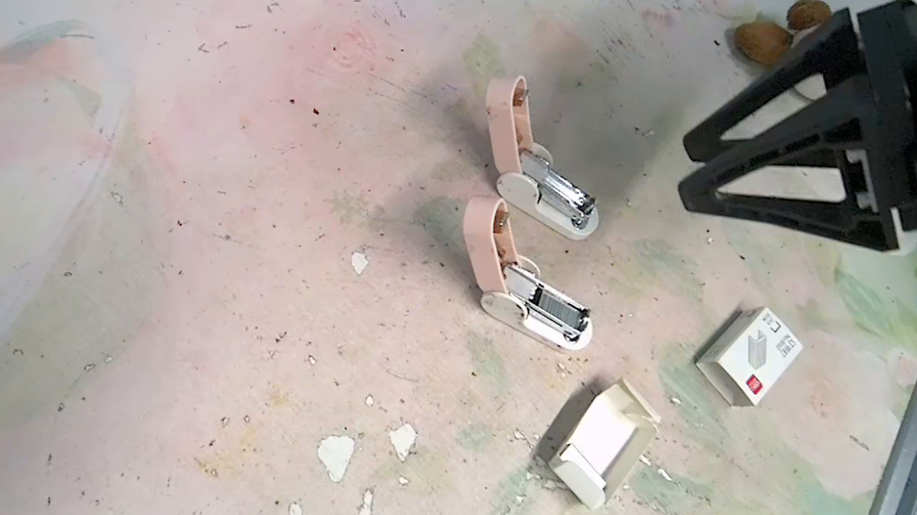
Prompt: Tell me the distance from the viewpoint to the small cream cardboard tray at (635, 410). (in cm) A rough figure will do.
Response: 36 centimeters

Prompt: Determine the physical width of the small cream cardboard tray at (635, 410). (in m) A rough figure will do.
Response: 0.04 meters

